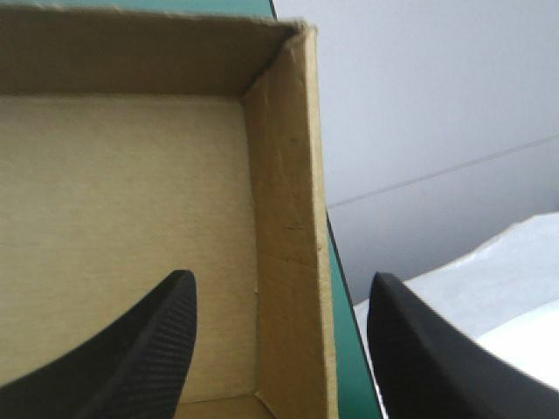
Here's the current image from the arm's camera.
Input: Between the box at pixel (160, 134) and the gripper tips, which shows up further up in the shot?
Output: the box at pixel (160, 134)
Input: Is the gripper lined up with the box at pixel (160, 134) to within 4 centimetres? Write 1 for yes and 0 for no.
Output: 0
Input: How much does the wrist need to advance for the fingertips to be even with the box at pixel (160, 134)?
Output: 12.0 centimetres
